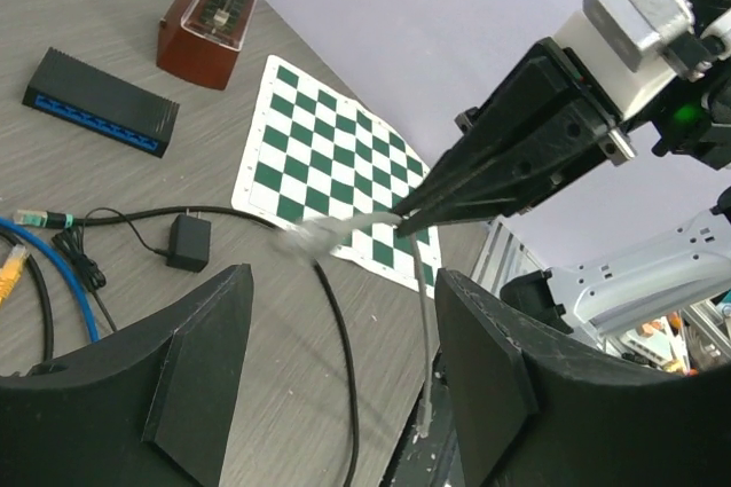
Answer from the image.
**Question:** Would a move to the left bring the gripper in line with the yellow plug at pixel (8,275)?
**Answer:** Yes.

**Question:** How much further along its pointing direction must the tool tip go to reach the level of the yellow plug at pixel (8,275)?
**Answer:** 12.9 cm.

